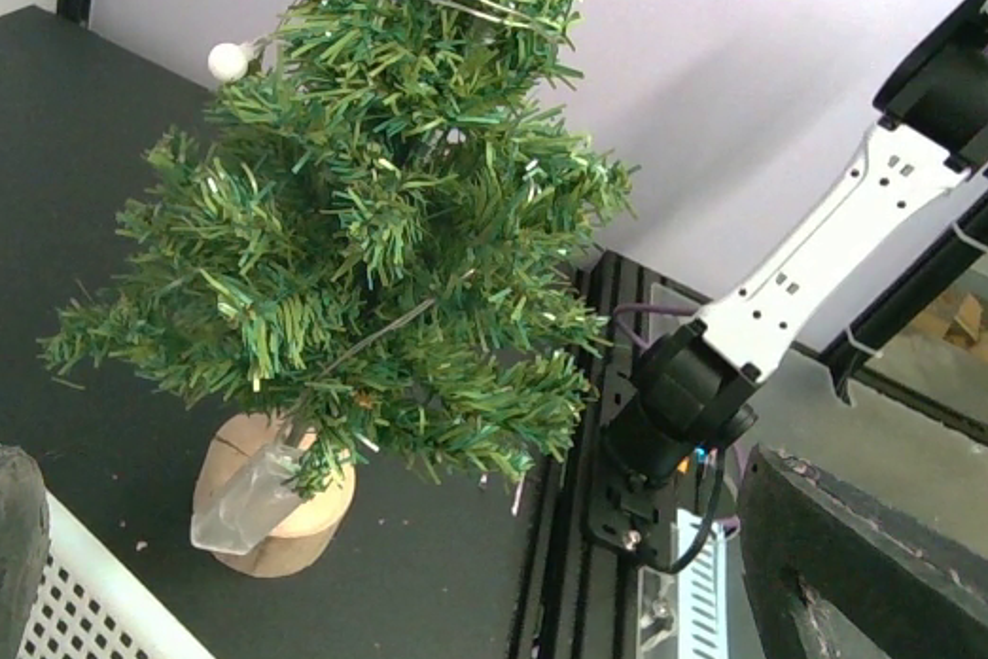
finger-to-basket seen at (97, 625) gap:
30.4 centimeters.
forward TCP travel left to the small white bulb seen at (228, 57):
21.4 centimeters.
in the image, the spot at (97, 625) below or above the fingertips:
Below.
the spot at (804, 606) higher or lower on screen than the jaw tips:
Lower.
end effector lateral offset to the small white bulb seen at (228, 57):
6.7 centimeters to the left.
